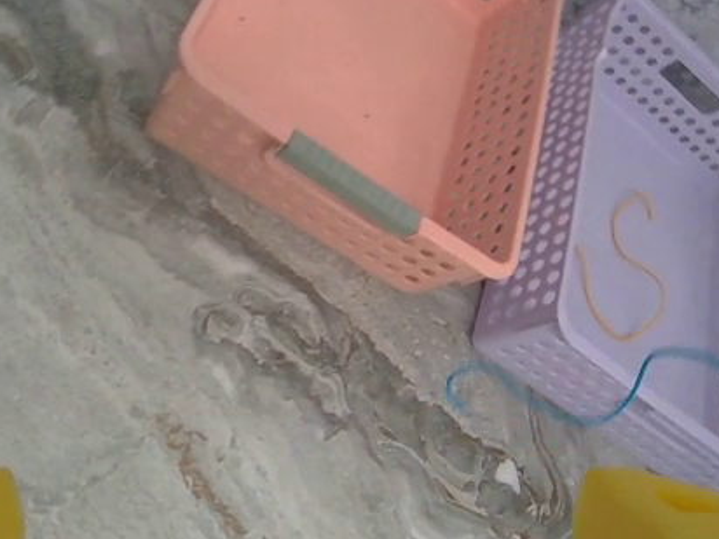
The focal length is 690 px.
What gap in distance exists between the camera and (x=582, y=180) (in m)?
0.44

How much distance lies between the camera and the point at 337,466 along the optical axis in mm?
375

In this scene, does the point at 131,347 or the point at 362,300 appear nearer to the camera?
the point at 131,347

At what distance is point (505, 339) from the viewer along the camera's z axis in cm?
42.9

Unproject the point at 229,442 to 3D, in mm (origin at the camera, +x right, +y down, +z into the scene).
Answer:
(-66, 87, 342)

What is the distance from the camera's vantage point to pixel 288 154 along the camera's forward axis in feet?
1.04

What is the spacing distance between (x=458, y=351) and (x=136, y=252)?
0.21 m

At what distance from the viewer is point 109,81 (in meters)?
0.36

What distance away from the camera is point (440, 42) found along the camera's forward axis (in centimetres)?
52.7

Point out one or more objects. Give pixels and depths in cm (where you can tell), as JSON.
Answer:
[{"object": "purple basket", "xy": [698, 231], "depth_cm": 65.9}, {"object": "yellowish-tan cable", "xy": [629, 266]}, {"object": "pink basket", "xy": [367, 21], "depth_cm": 48.8}]

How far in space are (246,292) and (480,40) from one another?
0.993 ft

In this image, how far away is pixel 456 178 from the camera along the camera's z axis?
18.44 inches

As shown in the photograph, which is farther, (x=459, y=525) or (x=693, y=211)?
(x=693, y=211)

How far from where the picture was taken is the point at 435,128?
495mm

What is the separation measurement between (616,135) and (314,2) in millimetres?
314

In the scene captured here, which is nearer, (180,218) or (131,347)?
(131,347)

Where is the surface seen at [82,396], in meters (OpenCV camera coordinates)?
(-0.128, 0.059, 0.307)

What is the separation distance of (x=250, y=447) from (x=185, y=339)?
0.211ft
